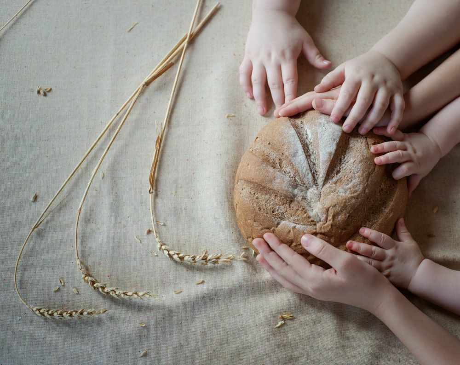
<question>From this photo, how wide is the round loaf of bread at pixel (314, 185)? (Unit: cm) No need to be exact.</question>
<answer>20 cm</answer>
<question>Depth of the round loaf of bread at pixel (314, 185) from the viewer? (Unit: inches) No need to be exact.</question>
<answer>22 in</answer>
